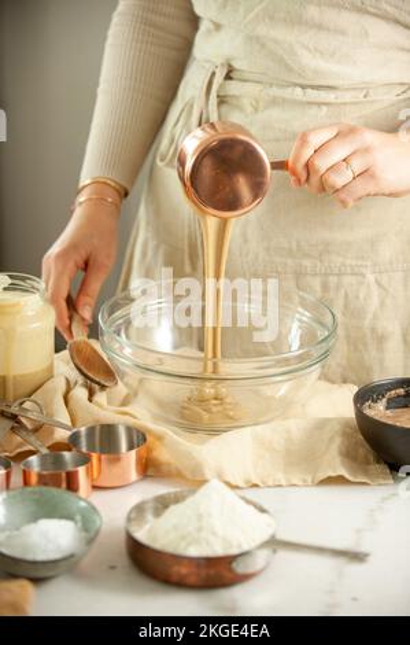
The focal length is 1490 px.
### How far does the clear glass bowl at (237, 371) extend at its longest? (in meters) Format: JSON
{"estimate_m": 0.22}

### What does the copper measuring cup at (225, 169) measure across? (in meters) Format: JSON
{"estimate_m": 0.10}

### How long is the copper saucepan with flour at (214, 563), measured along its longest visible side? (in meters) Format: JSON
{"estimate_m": 0.20}

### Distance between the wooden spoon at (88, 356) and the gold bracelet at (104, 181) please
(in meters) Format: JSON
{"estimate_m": 0.33}

